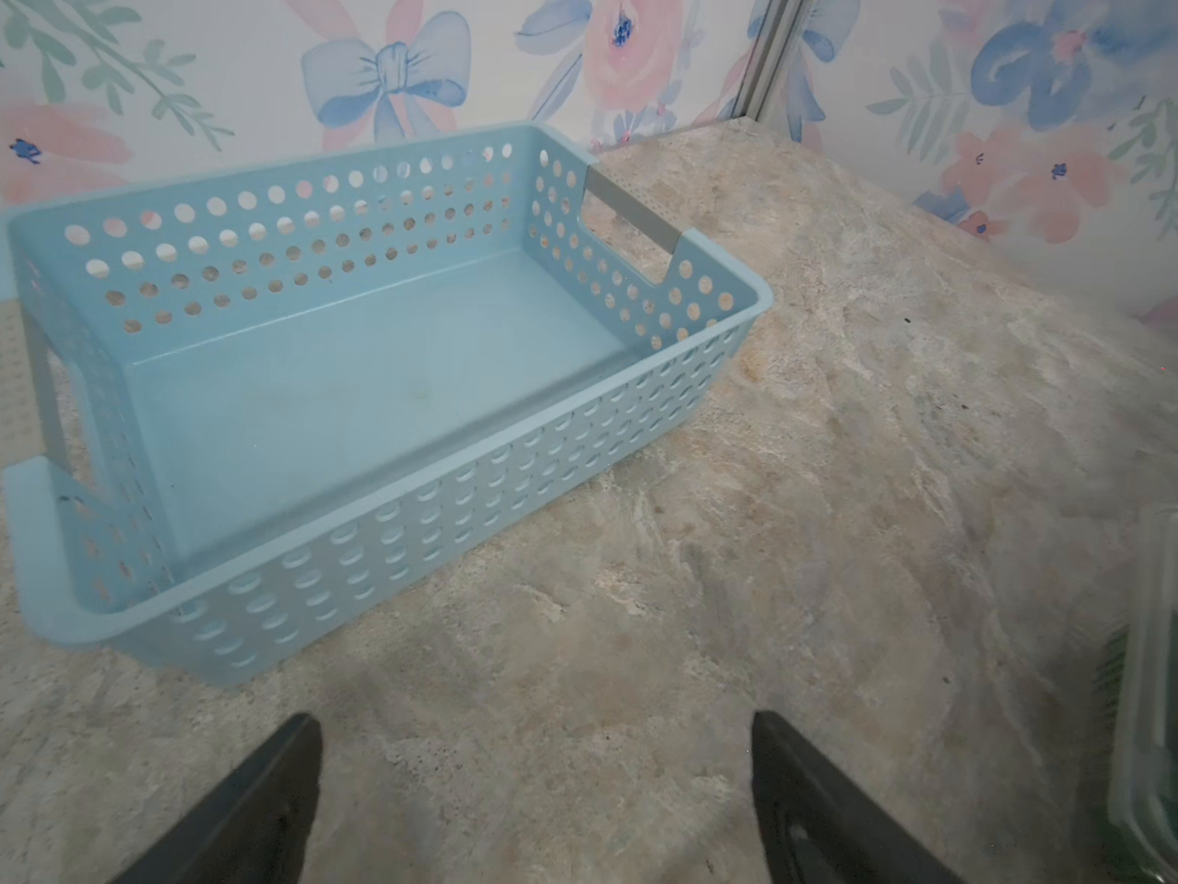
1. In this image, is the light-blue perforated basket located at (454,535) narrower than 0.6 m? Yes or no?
yes
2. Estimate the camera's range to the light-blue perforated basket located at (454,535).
0.21 m
